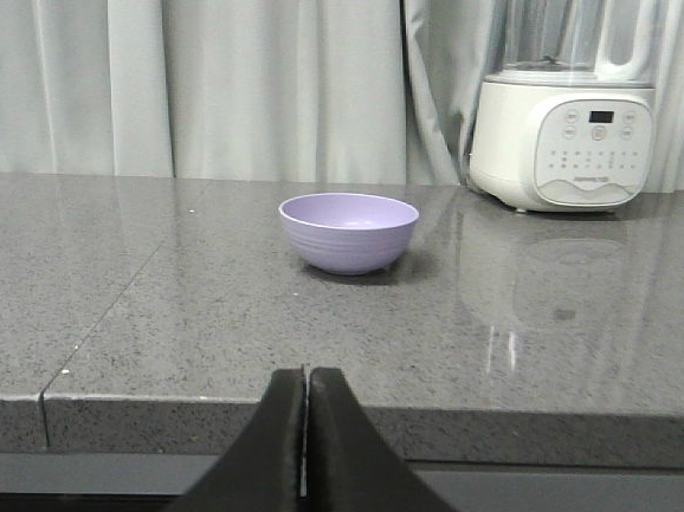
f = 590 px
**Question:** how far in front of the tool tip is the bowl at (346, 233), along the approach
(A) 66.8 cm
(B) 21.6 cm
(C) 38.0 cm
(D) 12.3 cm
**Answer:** C

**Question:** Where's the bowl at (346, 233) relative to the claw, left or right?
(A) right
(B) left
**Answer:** A

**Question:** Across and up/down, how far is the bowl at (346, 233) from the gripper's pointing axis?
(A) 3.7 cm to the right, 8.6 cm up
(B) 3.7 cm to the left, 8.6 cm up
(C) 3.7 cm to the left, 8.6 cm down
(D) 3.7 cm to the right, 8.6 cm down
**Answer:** D

